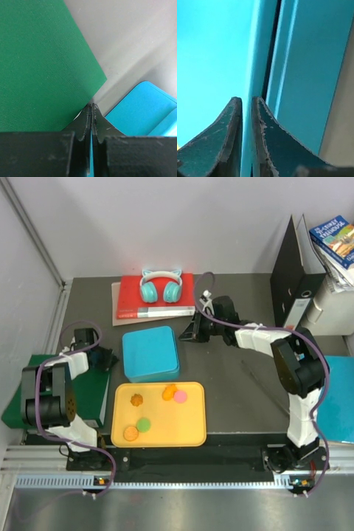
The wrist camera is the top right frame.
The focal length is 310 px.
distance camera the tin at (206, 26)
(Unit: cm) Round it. 20 centimeters
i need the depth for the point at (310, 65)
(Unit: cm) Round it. 19 centimeters
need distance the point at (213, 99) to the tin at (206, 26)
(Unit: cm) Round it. 5 centimeters
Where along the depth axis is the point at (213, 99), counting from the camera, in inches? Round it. 8 inches
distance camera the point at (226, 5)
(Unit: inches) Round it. 7 inches
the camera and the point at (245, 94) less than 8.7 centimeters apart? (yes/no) no
